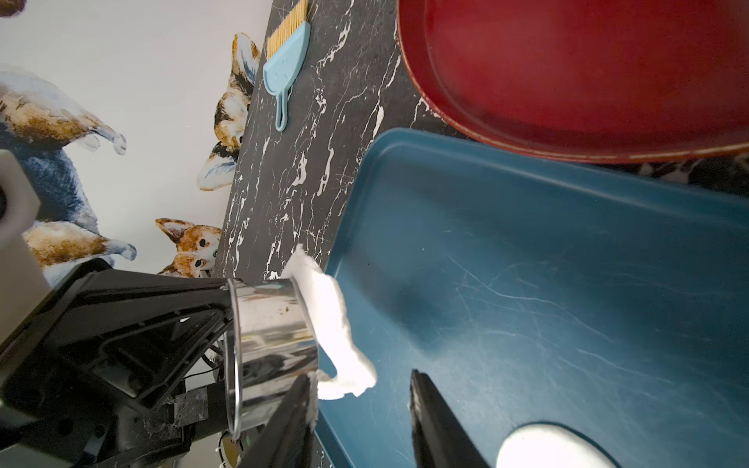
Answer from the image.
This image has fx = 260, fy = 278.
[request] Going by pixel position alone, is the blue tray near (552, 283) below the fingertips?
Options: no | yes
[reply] no
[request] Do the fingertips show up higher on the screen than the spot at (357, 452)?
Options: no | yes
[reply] yes
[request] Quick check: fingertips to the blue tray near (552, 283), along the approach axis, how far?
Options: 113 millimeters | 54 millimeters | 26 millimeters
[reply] 54 millimeters
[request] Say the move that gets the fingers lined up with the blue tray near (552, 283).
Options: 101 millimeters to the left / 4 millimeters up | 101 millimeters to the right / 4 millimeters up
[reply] 101 millimeters to the right / 4 millimeters up
